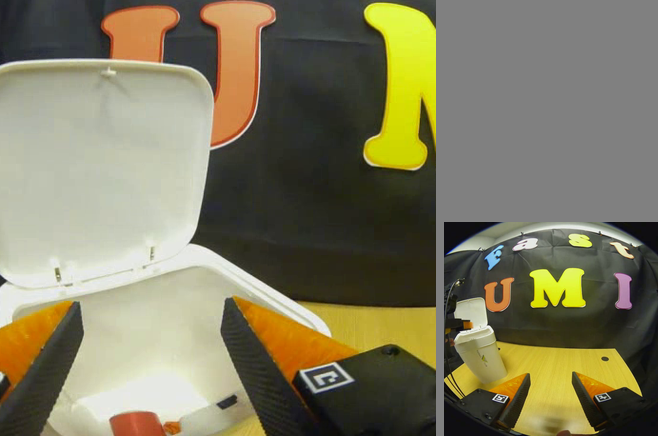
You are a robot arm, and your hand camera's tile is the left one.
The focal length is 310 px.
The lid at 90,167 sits 7.5 inches from the camera.
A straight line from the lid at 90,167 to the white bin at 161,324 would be 8.1 inches long.
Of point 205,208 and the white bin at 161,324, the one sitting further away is point 205,208.
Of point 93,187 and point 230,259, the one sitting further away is point 230,259.
